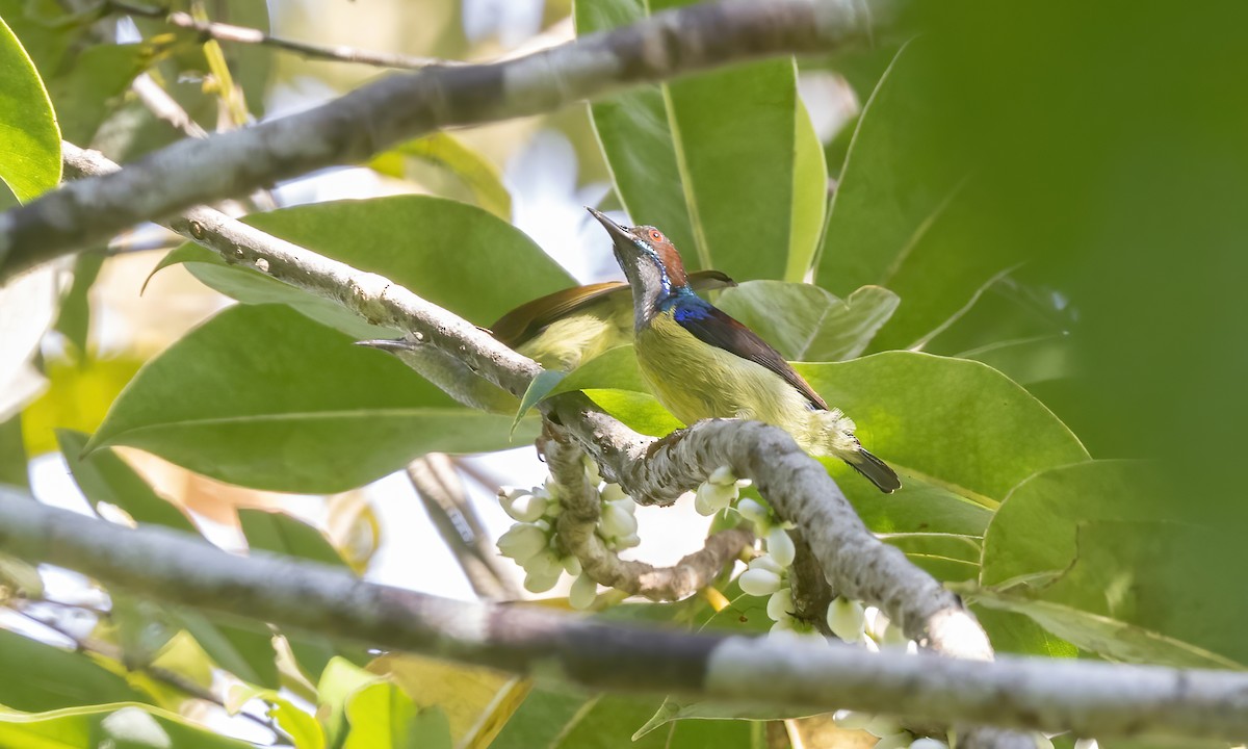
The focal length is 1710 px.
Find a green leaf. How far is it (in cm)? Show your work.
Position in the image: (289, 406)
Endpoints: (121, 394), (529, 432)
Size in the image = sqrt((529 - 121)^2 + (432 - 394)^2) = 410 px
Physical size ≈ 12.5 cm
Depth = focal length * physical size / size in the image = 1710 * 12.5 / 410 = 52.1 cm
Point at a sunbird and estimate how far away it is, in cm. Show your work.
Position in the image: (723, 358)
Endpoints: (588, 208), (892, 491)
Size in the image = sqrt((892 - 588)^2 + (491 - 208)^2) = 415 px
Physical size ≈ 12.5 cm
Depth = focal length * physical size / size in the image = 1710 * 12.5 / 415 = 51.5 cm
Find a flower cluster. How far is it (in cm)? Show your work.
Position in the image: (545, 544)
Endpoints: (498, 545), (635, 524)
Size in the image = sqrt((635 - 498)^2 + (545 - 524)^2) = 139 px
Physical size ≈ 3.7 cm
Depth = focal length * physical size / size in the image = 1710 * 3.7 / 139 = 45.5 cm
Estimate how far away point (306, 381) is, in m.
0.526
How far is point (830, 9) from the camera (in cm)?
29.2
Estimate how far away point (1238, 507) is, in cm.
24.7
